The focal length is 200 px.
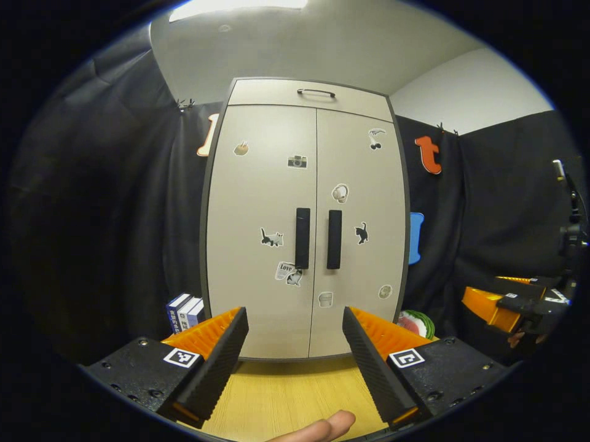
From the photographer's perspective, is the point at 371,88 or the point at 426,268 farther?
the point at 371,88

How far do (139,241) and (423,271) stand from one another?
4.557ft

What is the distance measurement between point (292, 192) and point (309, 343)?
1.480 ft

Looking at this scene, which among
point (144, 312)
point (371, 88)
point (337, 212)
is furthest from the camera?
point (371, 88)

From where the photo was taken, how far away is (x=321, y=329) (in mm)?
436

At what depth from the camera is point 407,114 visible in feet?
4.265

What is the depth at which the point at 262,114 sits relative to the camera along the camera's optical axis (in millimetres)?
449

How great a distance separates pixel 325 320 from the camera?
43.7 cm

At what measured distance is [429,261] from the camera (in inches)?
34.13

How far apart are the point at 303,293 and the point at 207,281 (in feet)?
0.757

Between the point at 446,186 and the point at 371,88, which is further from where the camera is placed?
the point at 371,88

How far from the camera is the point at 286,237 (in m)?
0.433

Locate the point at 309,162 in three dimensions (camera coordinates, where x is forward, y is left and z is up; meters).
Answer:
(0.450, -0.034, 0.159)

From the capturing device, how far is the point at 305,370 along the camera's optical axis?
490 millimetres

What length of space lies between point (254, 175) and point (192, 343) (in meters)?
0.405

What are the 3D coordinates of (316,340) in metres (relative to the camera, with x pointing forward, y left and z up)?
(0.435, -0.058, -0.363)

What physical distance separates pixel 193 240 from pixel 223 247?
21.01 inches

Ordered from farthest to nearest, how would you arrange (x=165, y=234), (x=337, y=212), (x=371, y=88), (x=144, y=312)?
(x=371, y=88) > (x=165, y=234) > (x=144, y=312) > (x=337, y=212)

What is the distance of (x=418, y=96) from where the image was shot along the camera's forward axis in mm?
1154

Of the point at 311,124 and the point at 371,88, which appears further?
the point at 371,88

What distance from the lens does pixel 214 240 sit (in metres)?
0.413

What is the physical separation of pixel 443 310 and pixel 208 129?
71.63 inches

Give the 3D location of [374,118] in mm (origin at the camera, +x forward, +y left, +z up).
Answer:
(484, -239, 351)
